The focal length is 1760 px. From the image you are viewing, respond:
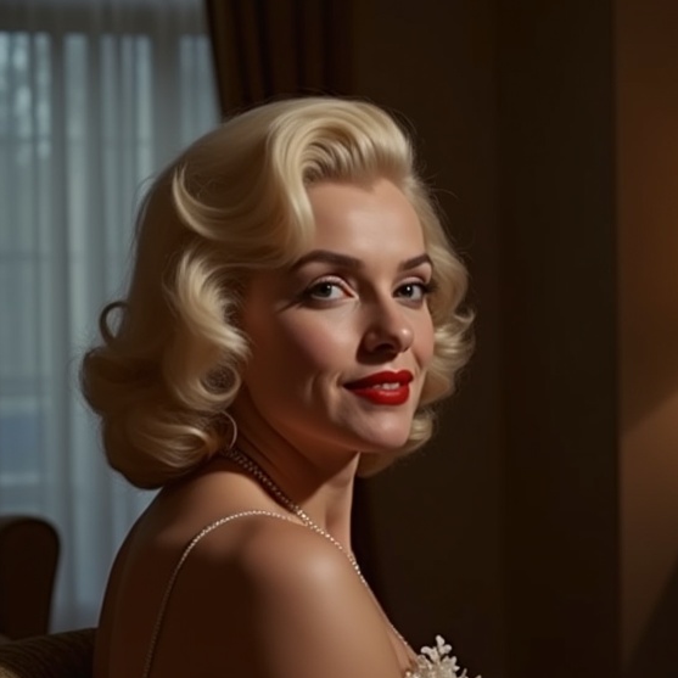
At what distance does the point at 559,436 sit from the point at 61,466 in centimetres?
153

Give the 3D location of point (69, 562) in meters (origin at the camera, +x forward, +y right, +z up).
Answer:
(5.48, -0.83, -0.69)

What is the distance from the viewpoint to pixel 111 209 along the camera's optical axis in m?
5.56

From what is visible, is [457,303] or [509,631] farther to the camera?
[509,631]

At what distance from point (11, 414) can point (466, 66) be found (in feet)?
6.01

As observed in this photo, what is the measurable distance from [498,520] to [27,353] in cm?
162

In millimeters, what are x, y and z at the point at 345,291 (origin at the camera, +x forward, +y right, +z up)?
(1654, 6, 44)

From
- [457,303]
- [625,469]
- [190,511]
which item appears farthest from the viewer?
[625,469]

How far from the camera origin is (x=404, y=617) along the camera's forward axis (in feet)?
18.9

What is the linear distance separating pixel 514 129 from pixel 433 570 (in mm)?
1457

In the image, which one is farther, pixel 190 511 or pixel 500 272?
pixel 500 272

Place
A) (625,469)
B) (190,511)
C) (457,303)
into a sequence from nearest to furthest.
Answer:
(190,511) → (457,303) → (625,469)

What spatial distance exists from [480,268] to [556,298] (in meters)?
0.46

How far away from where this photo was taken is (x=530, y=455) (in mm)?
5567

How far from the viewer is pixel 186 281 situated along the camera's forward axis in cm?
163

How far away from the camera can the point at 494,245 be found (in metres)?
5.78

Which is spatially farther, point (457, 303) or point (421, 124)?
point (421, 124)

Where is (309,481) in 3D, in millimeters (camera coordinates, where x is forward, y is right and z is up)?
(1731, -29, -140)

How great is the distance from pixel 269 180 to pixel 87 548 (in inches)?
159

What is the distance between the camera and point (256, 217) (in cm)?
162

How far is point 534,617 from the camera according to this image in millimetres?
5584

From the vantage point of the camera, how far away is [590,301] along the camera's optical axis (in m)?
5.13

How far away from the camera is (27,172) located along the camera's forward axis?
5.47 meters
